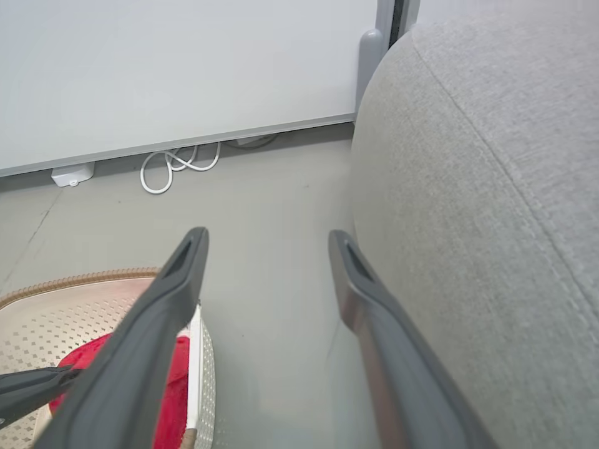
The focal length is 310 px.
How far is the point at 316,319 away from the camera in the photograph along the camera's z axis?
46.1 cm

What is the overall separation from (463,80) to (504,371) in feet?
0.60

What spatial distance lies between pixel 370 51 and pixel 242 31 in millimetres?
231

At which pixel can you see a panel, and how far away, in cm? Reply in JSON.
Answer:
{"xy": [123, 75], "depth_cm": 52.3}

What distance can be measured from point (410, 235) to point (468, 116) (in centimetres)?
8.4

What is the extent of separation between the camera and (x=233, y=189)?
647 millimetres

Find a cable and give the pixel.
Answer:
(166, 173)

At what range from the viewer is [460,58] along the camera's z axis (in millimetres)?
232

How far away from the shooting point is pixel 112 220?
0.61 meters

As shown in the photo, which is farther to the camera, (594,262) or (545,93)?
(545,93)

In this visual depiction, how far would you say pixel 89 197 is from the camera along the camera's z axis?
66.1 cm

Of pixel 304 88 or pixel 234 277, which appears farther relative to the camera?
pixel 304 88

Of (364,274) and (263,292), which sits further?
(263,292)

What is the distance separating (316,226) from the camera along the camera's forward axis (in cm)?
57.3

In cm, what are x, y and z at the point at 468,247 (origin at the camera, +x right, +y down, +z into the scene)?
(8.9, 1.2, 16.7)

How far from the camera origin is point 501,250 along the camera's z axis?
15.1 cm

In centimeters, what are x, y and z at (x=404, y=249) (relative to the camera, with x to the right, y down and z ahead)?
(7.7, 1.9, 23.2)

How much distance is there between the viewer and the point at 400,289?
241 millimetres

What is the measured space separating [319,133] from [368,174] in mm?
456
